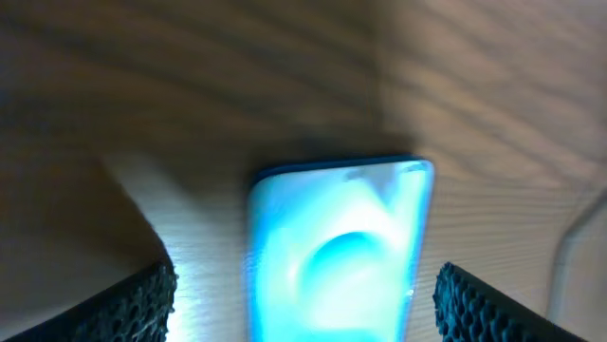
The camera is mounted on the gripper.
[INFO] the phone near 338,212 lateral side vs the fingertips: right
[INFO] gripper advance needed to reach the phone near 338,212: 21 mm
